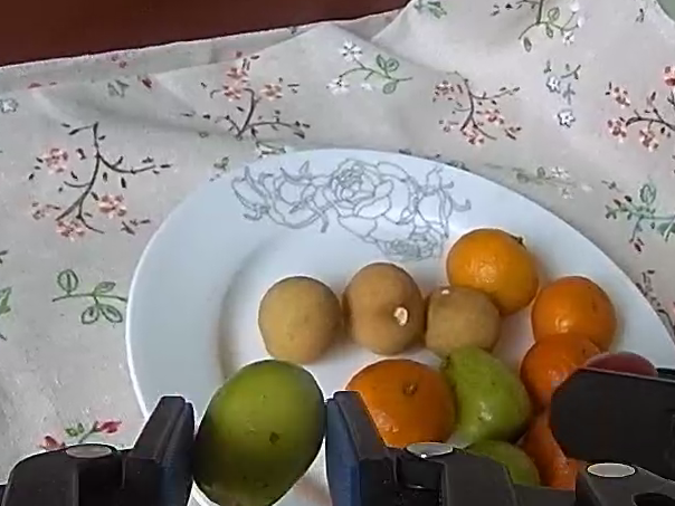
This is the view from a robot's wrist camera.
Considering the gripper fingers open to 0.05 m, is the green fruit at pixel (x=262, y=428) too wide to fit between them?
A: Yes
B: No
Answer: B
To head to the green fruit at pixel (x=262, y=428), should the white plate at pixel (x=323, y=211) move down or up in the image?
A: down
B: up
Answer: A
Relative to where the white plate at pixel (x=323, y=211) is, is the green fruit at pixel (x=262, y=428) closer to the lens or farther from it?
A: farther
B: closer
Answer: B
